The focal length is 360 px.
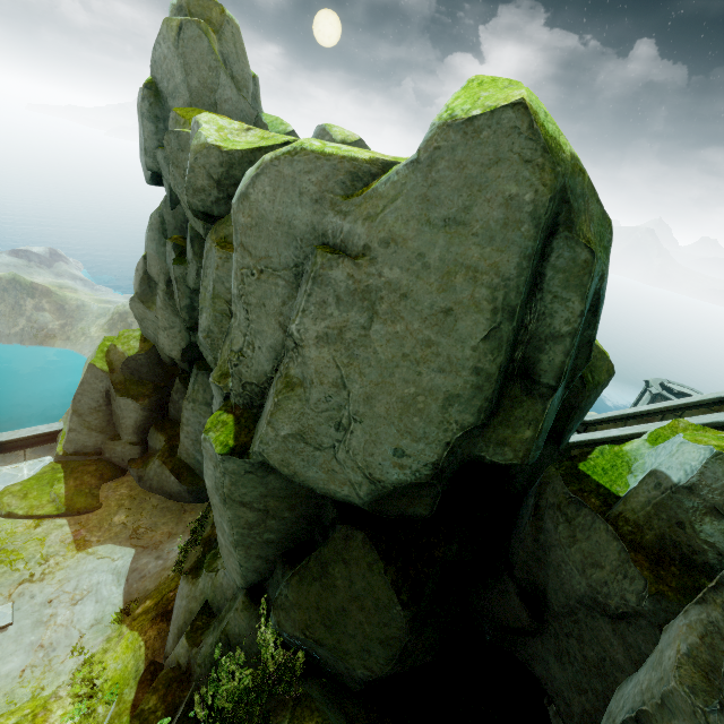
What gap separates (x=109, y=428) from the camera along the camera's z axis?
1892cm

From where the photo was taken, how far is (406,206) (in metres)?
3.93

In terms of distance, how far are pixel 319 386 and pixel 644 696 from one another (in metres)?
4.40

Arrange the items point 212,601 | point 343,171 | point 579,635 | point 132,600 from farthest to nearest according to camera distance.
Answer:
point 132,600
point 212,601
point 579,635
point 343,171

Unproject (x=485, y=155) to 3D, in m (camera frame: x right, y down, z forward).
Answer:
(1.24, -2.06, 3.62)

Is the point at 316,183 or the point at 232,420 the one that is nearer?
the point at 316,183

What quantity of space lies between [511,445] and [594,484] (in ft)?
8.30

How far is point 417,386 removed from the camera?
4.37 m

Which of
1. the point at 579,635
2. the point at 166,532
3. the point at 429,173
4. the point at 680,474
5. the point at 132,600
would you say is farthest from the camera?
the point at 166,532

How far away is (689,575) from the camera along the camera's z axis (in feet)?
14.9

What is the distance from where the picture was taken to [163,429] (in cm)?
1889

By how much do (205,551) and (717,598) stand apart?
12609 mm

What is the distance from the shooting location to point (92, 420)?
18469mm

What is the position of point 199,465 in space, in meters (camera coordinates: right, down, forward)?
(-8.06, 5.14, 17.97)

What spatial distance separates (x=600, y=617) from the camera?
16.4 ft

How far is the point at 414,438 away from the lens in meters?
4.54

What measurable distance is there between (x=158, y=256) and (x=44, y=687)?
600 inches

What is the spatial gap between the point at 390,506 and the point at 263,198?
4620 mm

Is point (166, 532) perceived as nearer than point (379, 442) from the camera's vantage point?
No

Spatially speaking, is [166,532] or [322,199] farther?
[166,532]

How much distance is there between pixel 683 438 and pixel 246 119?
16201 millimetres

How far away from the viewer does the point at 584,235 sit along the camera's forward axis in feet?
13.3

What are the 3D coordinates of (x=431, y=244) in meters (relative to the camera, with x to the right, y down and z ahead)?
(0.76, -1.28, 3.96)
